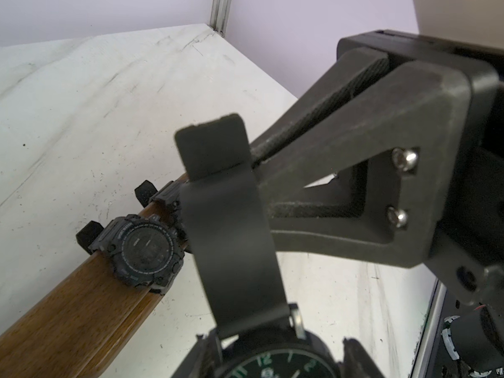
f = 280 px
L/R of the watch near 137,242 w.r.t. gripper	left
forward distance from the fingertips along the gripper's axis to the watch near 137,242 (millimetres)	119
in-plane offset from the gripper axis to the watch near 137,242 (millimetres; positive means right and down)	(-111, 43)
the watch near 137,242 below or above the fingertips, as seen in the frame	above
